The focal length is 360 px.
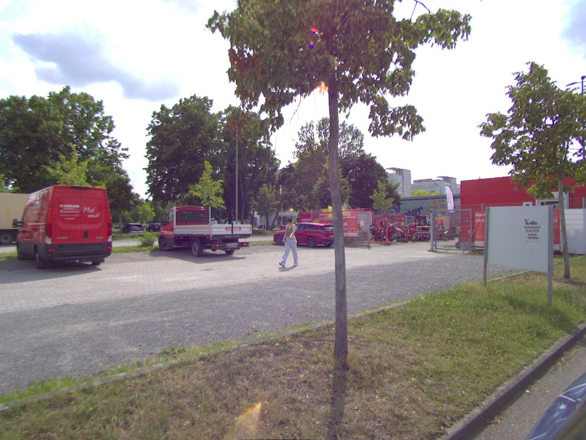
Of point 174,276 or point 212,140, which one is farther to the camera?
point 212,140

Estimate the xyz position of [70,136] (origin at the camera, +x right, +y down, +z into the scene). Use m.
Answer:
(-34.90, -12.59, 55.67)

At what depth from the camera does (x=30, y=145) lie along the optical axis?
46.4 m

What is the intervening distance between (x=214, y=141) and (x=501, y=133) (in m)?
52.4

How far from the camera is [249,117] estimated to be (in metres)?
2.97

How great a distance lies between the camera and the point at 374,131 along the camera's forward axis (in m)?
3.32

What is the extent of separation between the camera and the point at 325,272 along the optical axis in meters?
10.8

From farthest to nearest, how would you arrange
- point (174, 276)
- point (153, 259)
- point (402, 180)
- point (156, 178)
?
point (156, 178)
point (402, 180)
point (153, 259)
point (174, 276)

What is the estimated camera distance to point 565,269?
10197mm

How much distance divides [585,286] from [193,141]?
52303 mm

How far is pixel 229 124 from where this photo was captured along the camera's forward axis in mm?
2810

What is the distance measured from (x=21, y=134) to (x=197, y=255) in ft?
148

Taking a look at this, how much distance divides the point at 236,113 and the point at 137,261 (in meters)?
12.5

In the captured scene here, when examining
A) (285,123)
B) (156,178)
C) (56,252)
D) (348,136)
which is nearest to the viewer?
(348,136)

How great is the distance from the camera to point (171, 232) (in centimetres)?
1786

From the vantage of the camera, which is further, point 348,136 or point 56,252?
point 56,252

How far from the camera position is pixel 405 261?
46.0 feet

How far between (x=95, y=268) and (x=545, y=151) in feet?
43.0

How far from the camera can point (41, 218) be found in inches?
442

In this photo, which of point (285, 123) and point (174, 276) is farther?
point (174, 276)

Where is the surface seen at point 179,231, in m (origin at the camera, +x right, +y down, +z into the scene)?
(-5.39, 0.54, 17.05)

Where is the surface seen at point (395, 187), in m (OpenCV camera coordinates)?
(14.72, -4.45, 52.99)

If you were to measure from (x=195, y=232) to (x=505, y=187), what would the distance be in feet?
52.7
